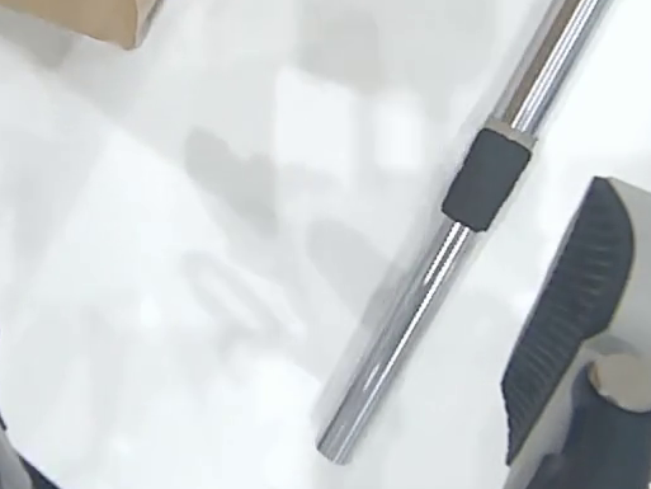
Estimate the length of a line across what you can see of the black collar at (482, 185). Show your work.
Actual size ≈ 3.6 cm
Endpoints: (461, 225), (512, 130)
Size in the image = √((512 - 461)² + (225 - 130)²) = 108 px
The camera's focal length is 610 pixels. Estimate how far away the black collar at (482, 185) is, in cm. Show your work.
Distance = focal length × actual size / size in the image = 610 × 3.6 / 108 = 20.3 cm
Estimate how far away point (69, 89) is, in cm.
26.8
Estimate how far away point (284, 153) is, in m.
0.242
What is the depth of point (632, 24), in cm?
20.3
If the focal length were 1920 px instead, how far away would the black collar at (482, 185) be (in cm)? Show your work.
Distance = focal length × actual size / size in the image = 1920 × 3.6 / 108 = 64.0 cm
